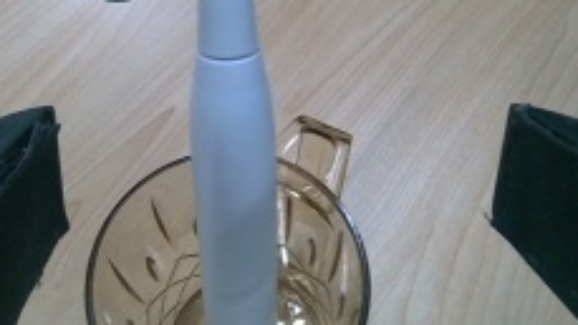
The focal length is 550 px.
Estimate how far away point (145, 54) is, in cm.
33.2
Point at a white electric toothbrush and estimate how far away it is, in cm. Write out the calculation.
Pixel: (230, 142)
Edge pixels: (192, 105), (270, 101)
Span in the image = √((270 - 192)² + (105 - 101)²) = 78 px
Real span ≈ 2.0 cm
Depth = focal length · real span / span in the image = 550 · 2.0 / 78 = 14.1 cm
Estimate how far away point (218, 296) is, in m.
0.168
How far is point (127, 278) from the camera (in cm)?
17.7
